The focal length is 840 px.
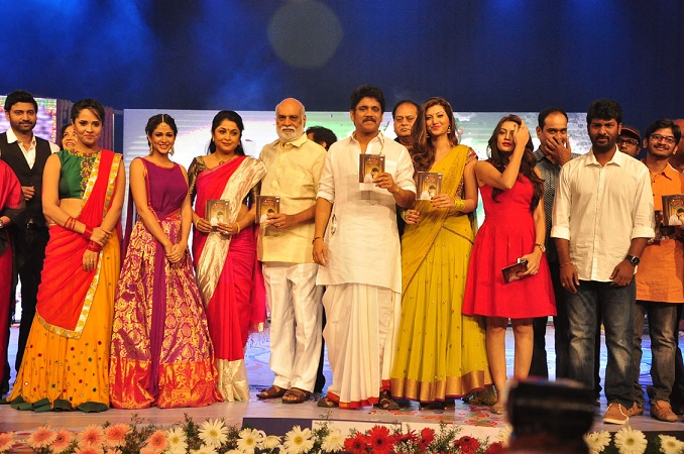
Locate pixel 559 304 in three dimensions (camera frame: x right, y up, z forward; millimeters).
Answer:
(1352, -480, 5215)

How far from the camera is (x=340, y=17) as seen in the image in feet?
33.4

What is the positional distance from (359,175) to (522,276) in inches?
43.5

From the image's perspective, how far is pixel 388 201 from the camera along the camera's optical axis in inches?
201

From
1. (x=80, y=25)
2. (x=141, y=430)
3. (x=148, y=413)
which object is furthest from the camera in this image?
(x=80, y=25)

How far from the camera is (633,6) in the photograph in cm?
999

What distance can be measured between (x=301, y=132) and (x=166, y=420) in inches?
79.1

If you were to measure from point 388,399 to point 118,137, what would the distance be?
651 centimetres

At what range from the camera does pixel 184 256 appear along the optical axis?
5320 mm

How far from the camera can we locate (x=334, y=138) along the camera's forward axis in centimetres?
636

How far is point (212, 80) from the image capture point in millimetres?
10289

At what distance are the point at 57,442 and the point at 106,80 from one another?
24.5ft

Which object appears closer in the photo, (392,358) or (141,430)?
(141,430)

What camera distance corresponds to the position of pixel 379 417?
4.71 meters

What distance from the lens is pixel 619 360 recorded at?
15.4ft

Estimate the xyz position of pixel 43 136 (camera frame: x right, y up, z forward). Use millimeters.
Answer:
(-3613, 1094, 10164)

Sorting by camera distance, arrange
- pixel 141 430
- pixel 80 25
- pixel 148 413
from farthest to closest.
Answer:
pixel 80 25 > pixel 148 413 > pixel 141 430

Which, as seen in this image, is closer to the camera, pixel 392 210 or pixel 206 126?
pixel 392 210

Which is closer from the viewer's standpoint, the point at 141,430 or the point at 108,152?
the point at 141,430

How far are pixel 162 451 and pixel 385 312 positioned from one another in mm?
1913

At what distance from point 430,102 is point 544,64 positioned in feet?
18.1

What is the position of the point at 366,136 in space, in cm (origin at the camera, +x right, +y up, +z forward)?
(15, 55, 512)

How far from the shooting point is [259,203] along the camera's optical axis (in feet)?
16.8
